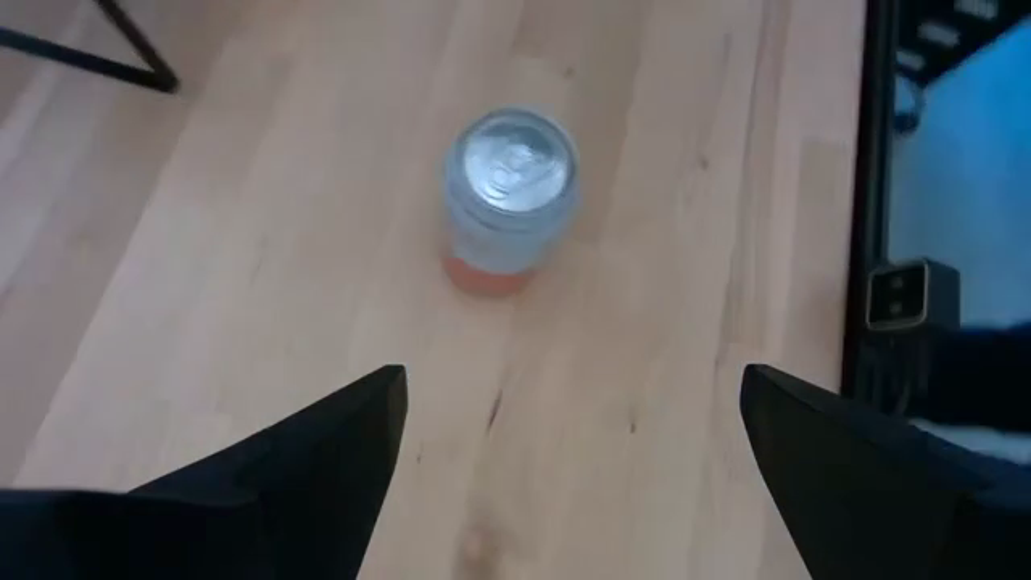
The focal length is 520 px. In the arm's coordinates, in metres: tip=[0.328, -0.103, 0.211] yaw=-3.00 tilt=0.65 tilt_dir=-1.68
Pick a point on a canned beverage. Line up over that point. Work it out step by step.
Canned beverage: pixel (509, 166)
Going straight down, the gripper lands at: (471, 425)
Gap right in the image ≈ 0.003 m
Gap up in the image ≈ 0.107 m
Image right, in the arm's axes = (cos(yaw), sin(yaw)) = (cos(-3.00), sin(-3.00)) = (-0.990, -0.141)
Image up, in the arm's axes = (-sin(yaw), cos(yaw)) = (0.141, -0.990)
Move = gap right × image right + gap up × image up = 0.003 × (-0.990, -0.141) + 0.107 × (0.141, -0.990) = (0.012, -0.106) m
Goal = tip + move = (0.328, -0.103) + (0.012, -0.106) = (0.340, -0.209) m
Distance to move = √(0.012² + (-0.106)²) = 0.107 m
Lined up to begin with (within 0.02 m)? 0.107 ≥ 0.02, so no
